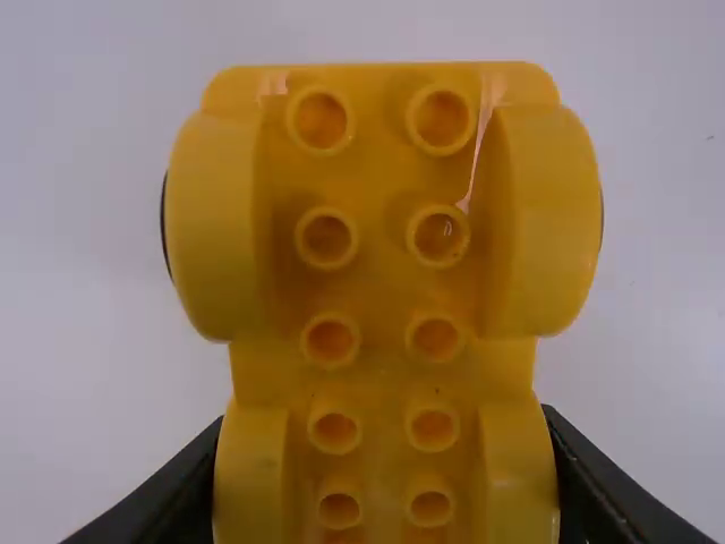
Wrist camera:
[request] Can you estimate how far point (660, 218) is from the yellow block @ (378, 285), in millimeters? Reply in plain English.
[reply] I get 128 mm.
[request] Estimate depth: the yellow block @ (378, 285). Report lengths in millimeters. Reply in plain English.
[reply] The camera is 68 mm from the yellow block @ (378, 285).
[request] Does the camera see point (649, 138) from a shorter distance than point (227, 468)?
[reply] No.
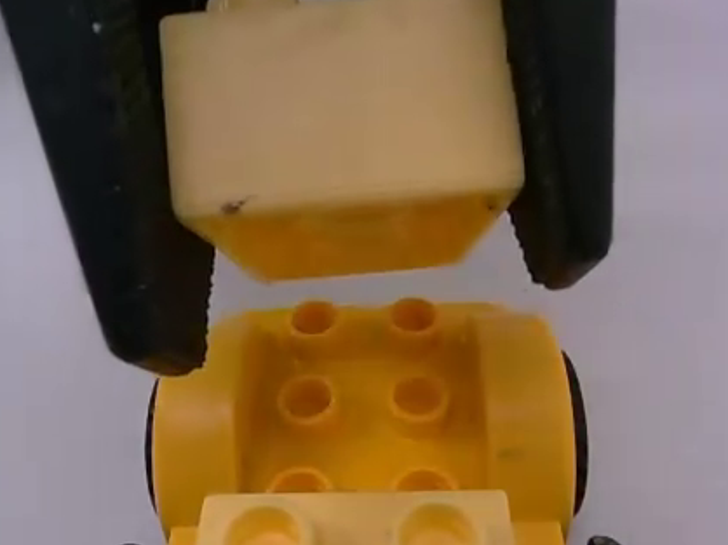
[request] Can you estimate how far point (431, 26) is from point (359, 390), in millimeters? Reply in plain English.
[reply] I get 54 mm.
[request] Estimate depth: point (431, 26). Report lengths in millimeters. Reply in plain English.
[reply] The camera is 65 mm from point (431, 26).
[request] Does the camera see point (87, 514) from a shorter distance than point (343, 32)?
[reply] No.
